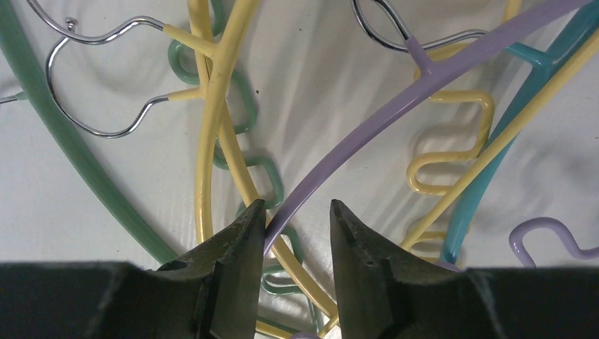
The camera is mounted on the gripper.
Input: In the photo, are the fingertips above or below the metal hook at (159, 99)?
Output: Below.
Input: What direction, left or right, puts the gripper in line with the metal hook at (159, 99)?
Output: Left!
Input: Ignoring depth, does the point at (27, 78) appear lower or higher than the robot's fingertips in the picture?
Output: Higher.
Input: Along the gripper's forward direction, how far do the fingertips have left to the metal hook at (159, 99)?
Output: 5 cm forward.
